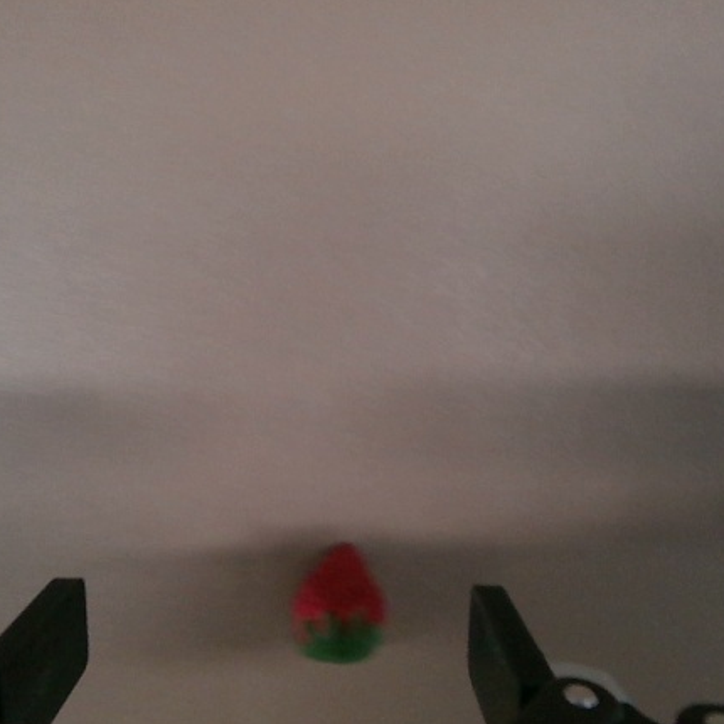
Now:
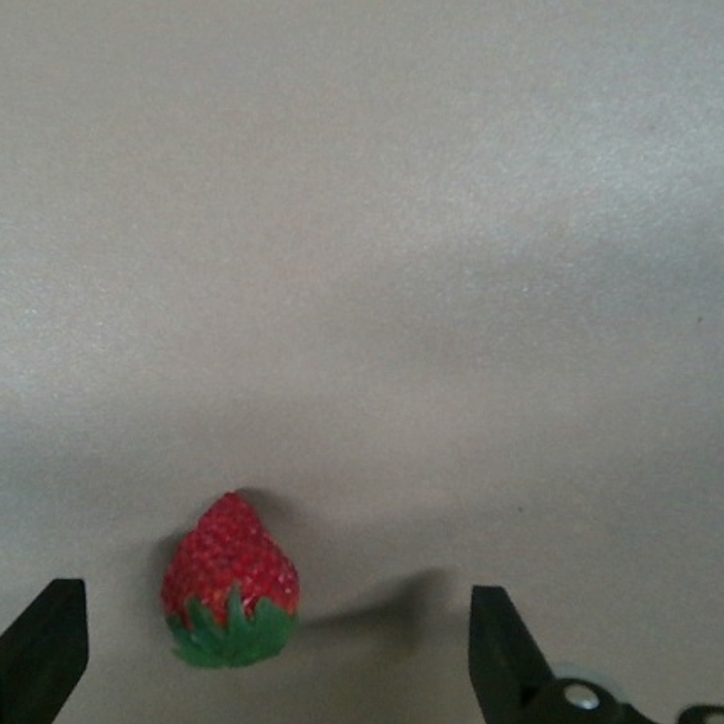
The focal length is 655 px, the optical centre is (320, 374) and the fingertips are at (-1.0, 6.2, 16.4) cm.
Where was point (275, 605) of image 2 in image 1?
[369, 622]
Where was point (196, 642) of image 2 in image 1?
[313, 644]
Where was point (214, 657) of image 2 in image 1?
[325, 655]
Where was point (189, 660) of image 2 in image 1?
[308, 655]
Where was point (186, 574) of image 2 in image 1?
[308, 598]
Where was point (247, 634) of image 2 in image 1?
[348, 642]
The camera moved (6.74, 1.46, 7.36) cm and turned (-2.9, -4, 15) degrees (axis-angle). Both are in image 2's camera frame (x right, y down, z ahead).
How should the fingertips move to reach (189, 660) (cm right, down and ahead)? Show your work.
In image 1: (308, 655)
Lens distortion: small
Without the rotation = (308, 655) rotated by (2.9, 4, -15) degrees = (421, 606)
Shift in x = 421 - 189 = 232 px
Pixels from centre = 421 - 320 = 101 px
Depth = (focal length · move right - pixels from centre · move ahead) / shift = (655 · 6.74 - 101 · 7.36) / 232 = (4414.7 - 743.36) / 232 = 3671.34 / 232 = 15.8 cm
Right of the camera = (x - centre x) · depth / focal length = (189 - 320) · 15.8 / 655 = -3.2 cm
Down from the camera = (y - centre y) · depth / focal length = (660 - 374) · 15.8 / 655 = 6.9 cm
Offset = (right, down, depth) - fingertips = (-3.2, 6.9, 15.8) - (-1.0, 6.2, 16.4) = (-2.2, 0.7, -0.6) cm
Between the fingers? maybe
